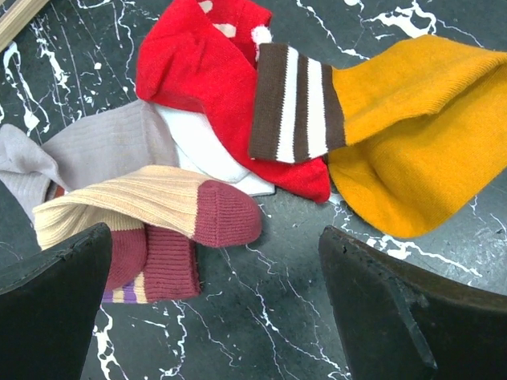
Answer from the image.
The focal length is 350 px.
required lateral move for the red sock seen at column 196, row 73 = left
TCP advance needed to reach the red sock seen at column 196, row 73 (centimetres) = 10.9
